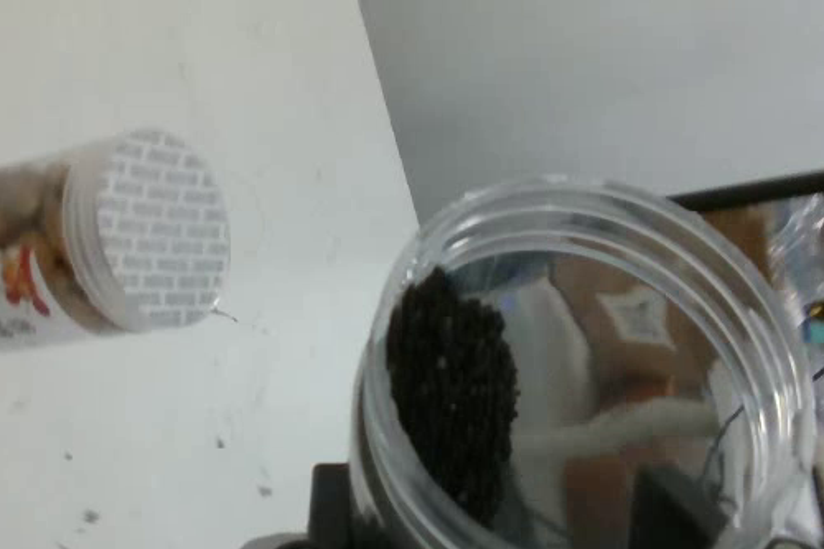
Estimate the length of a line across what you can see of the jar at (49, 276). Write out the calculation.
True span ≈ 5.9 cm
Edge pixels: (33, 162), (59, 342)
Span in pixels = √((59 - 33)² + (342 - 162)²) = 182 px
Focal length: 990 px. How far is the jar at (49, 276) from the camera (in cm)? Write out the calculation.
Distance = focal length · true span / span in pixels = 990 · 5.9 / 182 = 32.1 cm
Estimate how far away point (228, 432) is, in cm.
53.5
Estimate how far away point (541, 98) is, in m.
1.00
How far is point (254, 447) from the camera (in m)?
0.55
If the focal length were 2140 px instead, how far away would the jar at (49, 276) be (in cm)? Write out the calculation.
Distance = focal length · true span / span in pixels = 2140 · 5.9 / 182 = 69.4 cm
